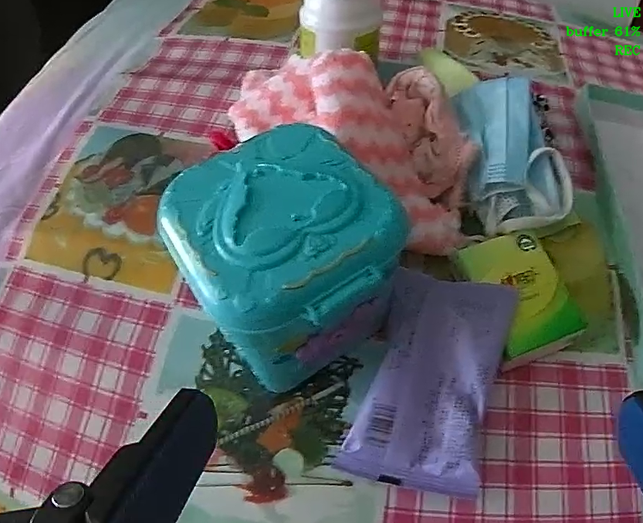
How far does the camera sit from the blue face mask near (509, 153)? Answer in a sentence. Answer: Its depth is about 22.9cm.
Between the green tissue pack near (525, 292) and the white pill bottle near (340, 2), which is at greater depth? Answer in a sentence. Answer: That's the white pill bottle.
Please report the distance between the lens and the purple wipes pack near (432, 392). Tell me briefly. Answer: Around 19.6cm.
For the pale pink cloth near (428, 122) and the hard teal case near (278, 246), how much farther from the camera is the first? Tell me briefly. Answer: About 8.5cm further away.
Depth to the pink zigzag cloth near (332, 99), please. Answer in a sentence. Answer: I'd estimate 22.2cm.
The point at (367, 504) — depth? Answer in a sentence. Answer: Its depth is about 18.4cm.
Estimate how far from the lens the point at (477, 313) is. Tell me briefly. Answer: Estimated at 20.4cm.
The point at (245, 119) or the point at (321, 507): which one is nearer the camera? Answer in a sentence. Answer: The point at (321, 507) is closer.
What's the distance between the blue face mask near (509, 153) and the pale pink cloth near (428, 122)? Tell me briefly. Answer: 4.7cm or so.
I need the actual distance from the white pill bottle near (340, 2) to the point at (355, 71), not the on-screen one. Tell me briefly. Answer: roughly 8.2cm
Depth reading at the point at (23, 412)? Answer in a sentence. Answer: It's 21.2cm away.
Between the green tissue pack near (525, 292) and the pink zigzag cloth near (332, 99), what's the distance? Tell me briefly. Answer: 13.3cm or so.
